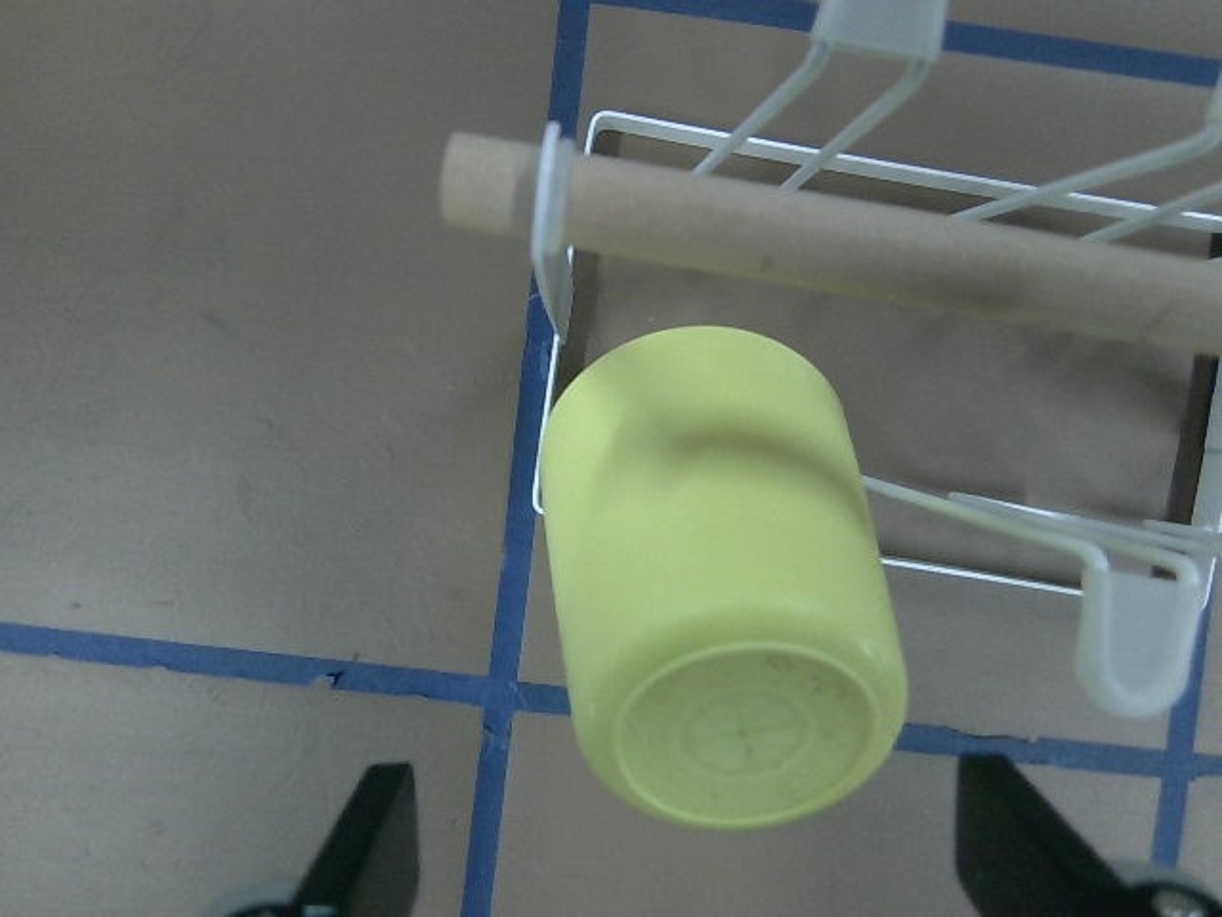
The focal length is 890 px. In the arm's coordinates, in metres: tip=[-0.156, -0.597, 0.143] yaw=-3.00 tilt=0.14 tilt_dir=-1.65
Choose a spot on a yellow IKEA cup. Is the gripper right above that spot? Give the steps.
Yellow IKEA cup: pixel (711, 642)
Spot straight below the gripper: (680, 778)
Gap right in the picture ≈ 0.003 m
Gap up in the picture ≈ 0.028 m
Picture right, in the arm's axes = (cos(yaw), sin(yaw)) = (cos(-3.00), sin(-3.00)) = (-0.990, -0.141)
Picture up, in the arm's axes = (-sin(yaw), cos(yaw)) = (0.141, -0.990)
Move = gap right × picture right + gap up × picture up = 0.003 × (-0.990, -0.141) + 0.028 × (0.141, -0.990) = (0.001, -0.028) m
Goal = tip + move = (-0.156, -0.597) + (0.001, -0.028) = (-0.155, -0.625) m
Length of the move = √(0.001² + (-0.028)²) = 0.028 m
Lined up (within 0.02 m)? 0.028 ≥ 0.02, so no
